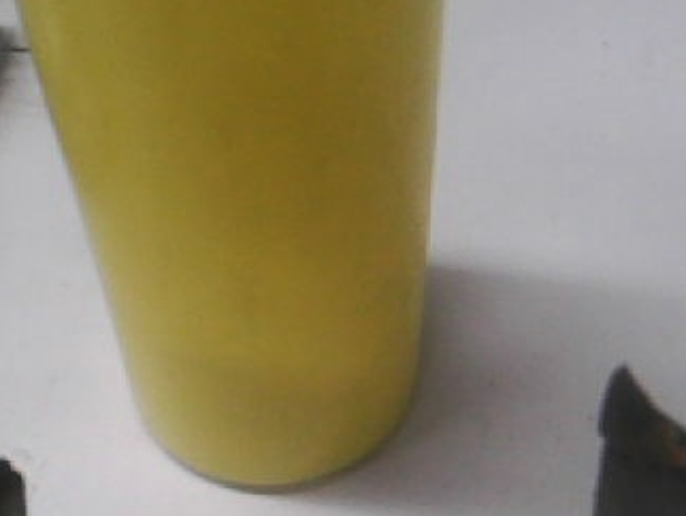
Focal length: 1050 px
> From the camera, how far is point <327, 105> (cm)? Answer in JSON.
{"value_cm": 13.6}
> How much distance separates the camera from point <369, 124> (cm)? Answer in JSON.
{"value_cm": 14.2}
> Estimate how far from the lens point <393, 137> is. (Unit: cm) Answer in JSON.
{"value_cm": 14.8}
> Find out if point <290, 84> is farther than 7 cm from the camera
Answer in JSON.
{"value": true}
